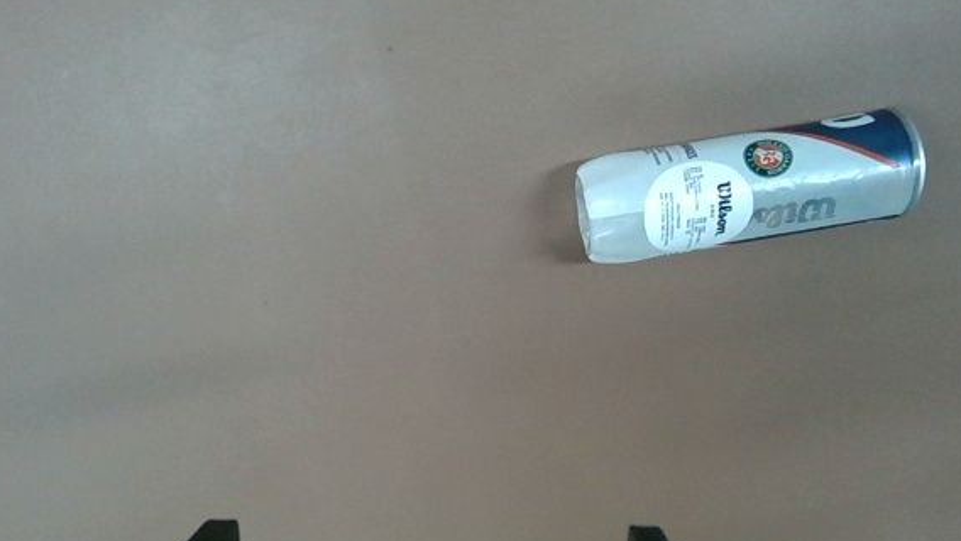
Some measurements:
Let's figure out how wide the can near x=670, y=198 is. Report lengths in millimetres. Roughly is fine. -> 67 mm
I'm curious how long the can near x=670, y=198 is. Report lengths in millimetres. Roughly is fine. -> 219 mm
